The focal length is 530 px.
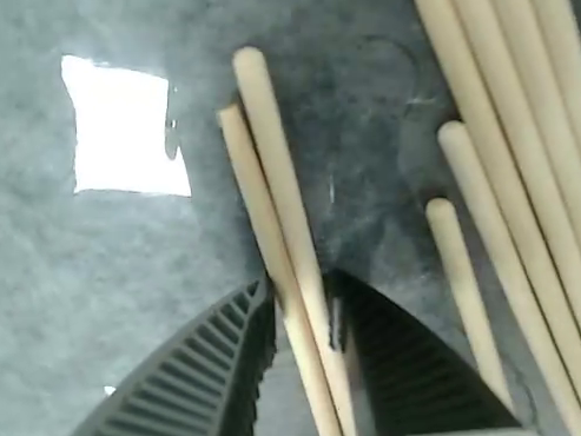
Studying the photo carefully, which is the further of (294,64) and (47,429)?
(47,429)

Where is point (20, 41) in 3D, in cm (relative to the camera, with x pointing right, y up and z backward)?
(-4.7, 3.0, -9.4)

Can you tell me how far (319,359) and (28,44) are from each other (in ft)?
0.294

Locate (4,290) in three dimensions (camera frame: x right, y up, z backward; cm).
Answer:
(-6.5, -1.6, -12.5)

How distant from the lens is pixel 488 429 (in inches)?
3.06

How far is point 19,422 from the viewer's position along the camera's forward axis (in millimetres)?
151

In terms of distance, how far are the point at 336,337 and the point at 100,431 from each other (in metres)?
0.051

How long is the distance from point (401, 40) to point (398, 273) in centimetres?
5.2

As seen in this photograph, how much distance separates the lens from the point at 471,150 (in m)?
0.096

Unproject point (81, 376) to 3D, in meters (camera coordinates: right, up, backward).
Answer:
(-0.053, -0.040, -0.140)

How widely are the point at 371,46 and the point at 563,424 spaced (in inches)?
4.62

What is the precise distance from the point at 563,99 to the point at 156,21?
7.2 cm

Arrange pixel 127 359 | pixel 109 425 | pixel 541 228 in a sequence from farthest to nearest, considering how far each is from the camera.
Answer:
pixel 127 359 > pixel 541 228 > pixel 109 425

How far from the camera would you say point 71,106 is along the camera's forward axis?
100 millimetres

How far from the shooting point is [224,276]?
0.398 ft

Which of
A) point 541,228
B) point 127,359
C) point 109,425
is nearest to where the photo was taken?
point 109,425

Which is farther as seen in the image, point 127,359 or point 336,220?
point 127,359

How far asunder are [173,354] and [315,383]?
0.045m

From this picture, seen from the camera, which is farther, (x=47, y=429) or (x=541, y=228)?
(x=47, y=429)

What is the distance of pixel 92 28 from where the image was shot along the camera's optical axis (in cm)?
9.2

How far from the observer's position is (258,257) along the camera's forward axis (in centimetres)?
11.8

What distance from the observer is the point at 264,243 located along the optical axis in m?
0.113

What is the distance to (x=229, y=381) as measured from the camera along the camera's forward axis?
0.093 meters
